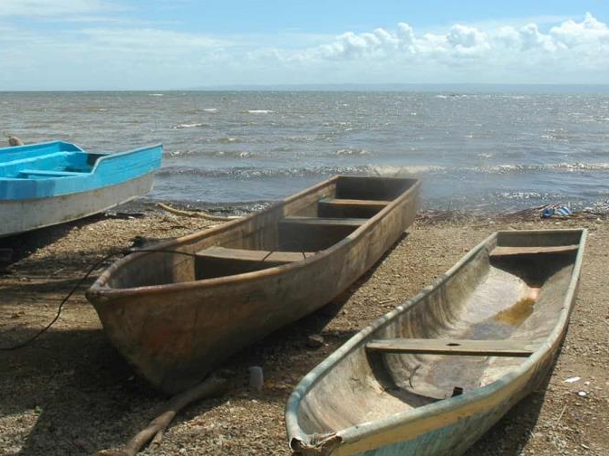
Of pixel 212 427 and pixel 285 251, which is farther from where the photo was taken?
pixel 285 251

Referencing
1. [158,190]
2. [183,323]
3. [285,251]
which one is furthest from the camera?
[158,190]

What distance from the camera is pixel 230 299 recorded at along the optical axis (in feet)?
16.5

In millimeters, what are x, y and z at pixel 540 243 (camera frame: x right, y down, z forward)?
(2723, 183, 8549)

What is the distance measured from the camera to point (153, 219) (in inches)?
478

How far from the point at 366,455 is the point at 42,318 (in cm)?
411

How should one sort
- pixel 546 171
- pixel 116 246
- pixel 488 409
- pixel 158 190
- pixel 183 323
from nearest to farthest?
pixel 488 409 < pixel 183 323 < pixel 116 246 < pixel 158 190 < pixel 546 171

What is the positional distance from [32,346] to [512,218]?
9.36m

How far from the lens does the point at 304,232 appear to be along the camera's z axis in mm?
8224

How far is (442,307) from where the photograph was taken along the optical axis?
6.23 metres

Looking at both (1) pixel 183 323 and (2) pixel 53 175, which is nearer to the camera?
(1) pixel 183 323

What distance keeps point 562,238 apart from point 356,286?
2491mm

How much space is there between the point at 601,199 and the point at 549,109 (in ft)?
180

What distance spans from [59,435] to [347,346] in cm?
187

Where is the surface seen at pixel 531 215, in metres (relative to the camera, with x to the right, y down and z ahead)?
(4.05, -0.22, 13.21)

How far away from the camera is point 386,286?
26.4 feet

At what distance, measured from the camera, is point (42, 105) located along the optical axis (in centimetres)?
6871

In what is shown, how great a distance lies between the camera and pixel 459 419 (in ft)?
12.4

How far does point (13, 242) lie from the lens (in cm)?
915

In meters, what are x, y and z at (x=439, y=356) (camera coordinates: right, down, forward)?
(0.99, 0.94, 5.37)

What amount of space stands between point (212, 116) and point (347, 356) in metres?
46.8

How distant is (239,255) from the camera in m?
6.51

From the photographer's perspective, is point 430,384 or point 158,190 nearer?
point 430,384
